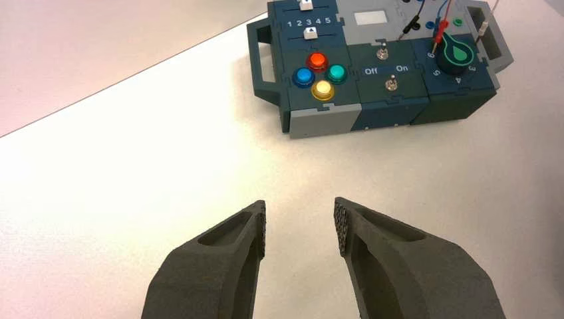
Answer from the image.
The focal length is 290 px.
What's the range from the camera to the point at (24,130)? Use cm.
47.9 centimetres

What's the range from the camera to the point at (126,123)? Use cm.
48.5 centimetres

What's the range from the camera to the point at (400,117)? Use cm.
43.9 centimetres

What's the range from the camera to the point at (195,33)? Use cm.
50.9 centimetres

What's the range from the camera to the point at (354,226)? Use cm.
11.3 centimetres

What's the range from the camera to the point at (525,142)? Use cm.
48.0 centimetres

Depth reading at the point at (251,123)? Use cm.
48.7 centimetres

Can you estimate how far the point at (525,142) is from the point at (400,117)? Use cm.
23.6 centimetres

